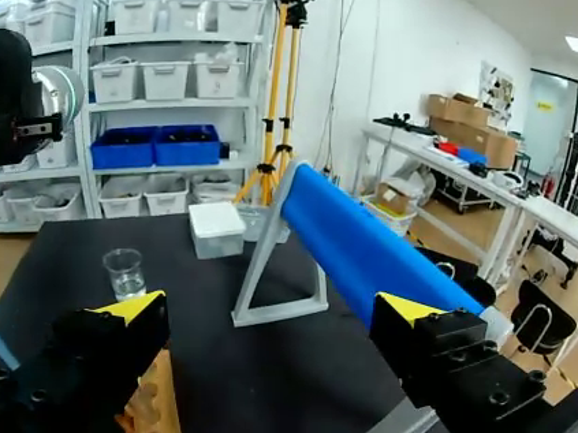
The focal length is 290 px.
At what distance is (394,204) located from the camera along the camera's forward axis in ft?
7.024

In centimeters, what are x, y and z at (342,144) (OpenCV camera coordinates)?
(53.1, -70.8, 275.3)

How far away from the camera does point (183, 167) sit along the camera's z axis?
1.707m

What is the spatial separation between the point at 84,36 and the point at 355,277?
1898 mm

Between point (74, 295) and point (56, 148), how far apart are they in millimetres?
1589

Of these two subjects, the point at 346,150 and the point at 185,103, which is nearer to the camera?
the point at 185,103

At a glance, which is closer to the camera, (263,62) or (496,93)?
(263,62)

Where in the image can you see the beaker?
(123, 272)

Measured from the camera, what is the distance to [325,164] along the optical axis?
2751 mm

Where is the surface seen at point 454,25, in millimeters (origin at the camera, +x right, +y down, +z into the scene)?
(2119, -2308, 2560)

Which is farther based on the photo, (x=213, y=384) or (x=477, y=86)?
(x=477, y=86)

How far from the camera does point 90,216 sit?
5.440 ft

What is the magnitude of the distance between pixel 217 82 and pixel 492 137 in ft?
8.705

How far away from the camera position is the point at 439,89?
9.521ft

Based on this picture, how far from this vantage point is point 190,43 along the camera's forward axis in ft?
5.648

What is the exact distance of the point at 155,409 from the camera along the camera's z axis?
214mm

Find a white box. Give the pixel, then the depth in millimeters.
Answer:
[215, 228], 576 millimeters

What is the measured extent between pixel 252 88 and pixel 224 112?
33.8 centimetres

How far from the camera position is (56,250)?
1.650 ft
